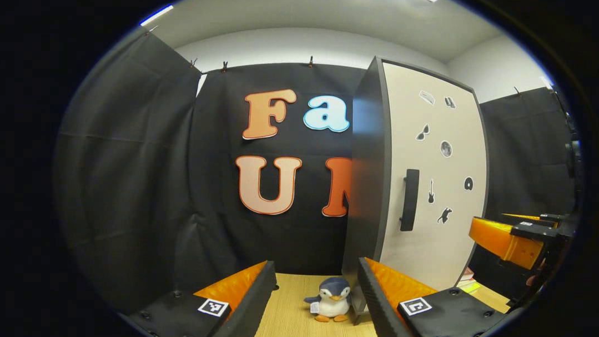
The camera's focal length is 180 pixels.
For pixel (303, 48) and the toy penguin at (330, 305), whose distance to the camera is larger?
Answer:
Pixel (303, 48), I'd say.
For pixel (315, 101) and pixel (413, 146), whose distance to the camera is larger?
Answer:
Pixel (315, 101), I'd say.
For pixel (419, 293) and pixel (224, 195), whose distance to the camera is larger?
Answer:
Pixel (224, 195), I'd say.
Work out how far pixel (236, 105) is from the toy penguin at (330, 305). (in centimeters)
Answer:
About 110cm, straight-line.
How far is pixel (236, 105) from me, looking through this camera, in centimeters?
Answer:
Its depth is about 88cm.
